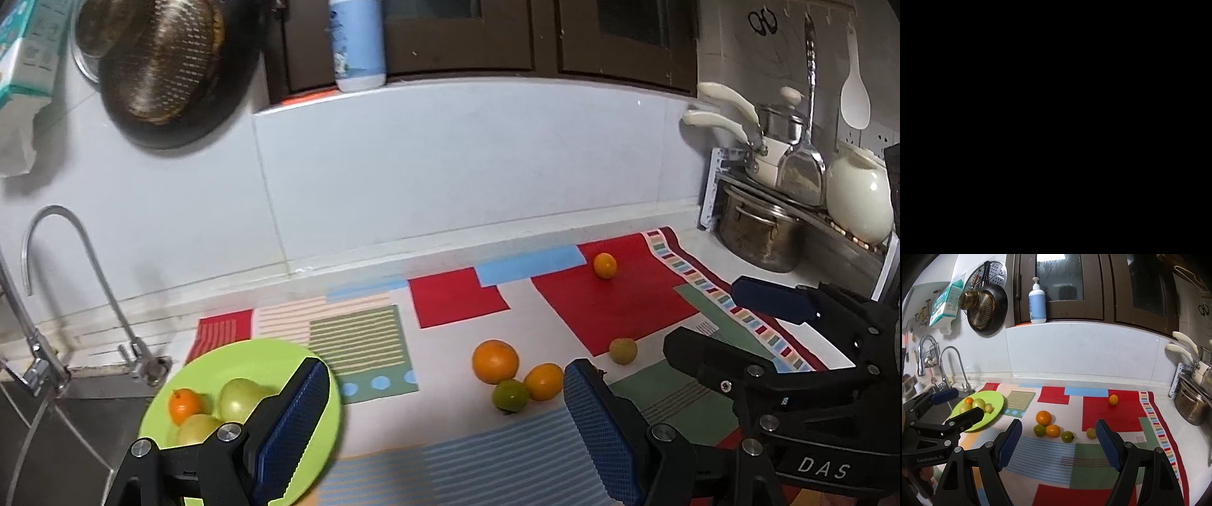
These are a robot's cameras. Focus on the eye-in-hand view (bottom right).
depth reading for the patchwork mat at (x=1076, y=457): 8.5 inches
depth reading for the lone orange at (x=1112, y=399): 13.7 inches
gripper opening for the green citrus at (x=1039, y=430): 1.1 inches
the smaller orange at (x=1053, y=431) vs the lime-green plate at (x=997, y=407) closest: the smaller orange
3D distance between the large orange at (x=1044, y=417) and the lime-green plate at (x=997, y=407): 6.9 inches
